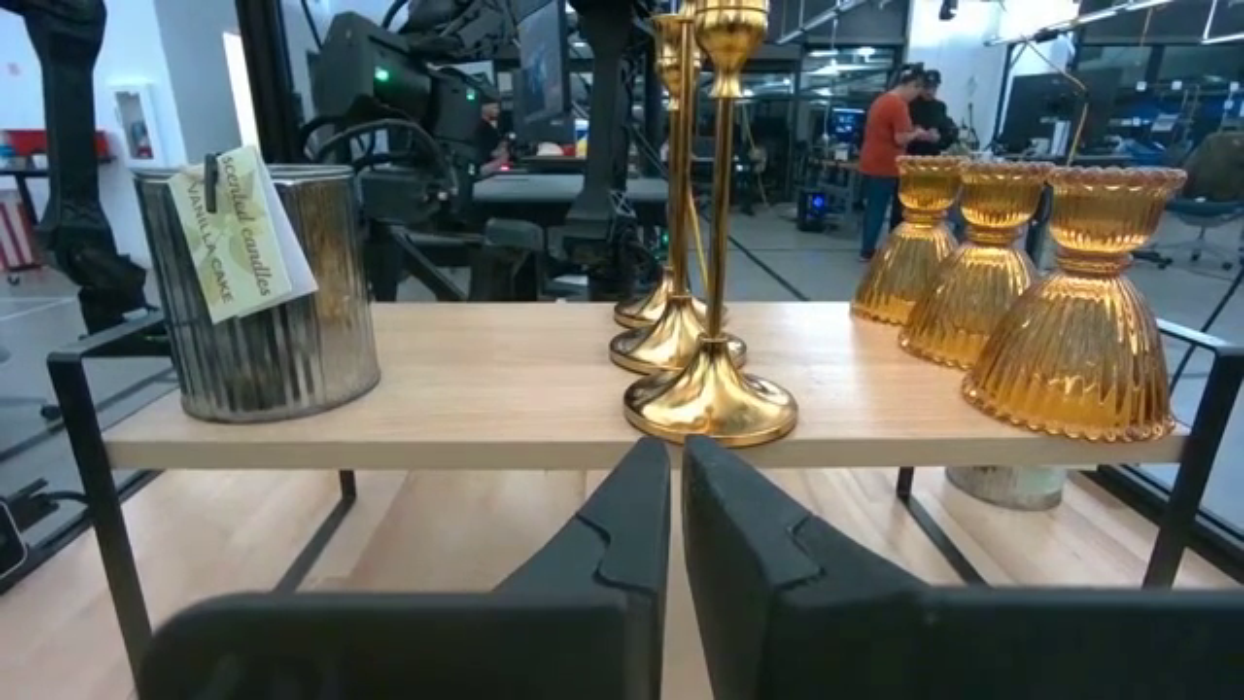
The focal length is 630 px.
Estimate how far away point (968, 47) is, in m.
4.035
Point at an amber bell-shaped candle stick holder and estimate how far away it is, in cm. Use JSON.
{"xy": [1070, 372], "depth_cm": 23.5}
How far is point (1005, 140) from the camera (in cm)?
393.8
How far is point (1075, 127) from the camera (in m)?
3.583
